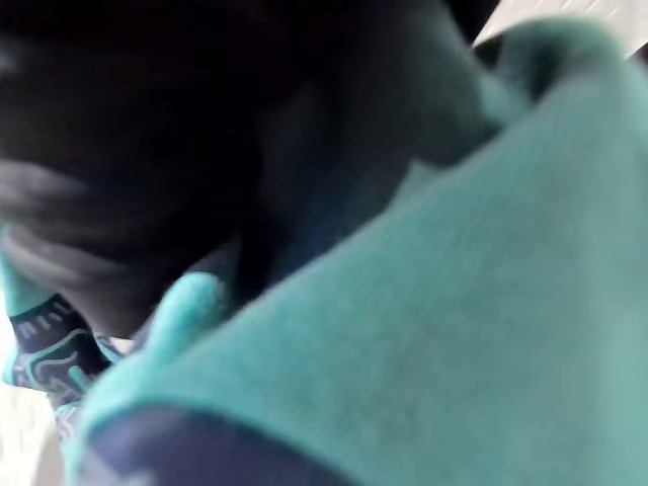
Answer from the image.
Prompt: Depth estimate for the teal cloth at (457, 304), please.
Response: 4.0 centimetres

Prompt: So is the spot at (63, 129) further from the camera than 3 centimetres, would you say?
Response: yes

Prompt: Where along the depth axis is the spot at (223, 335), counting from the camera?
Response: 3.9 centimetres

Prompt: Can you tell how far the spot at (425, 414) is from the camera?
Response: 3.4 centimetres

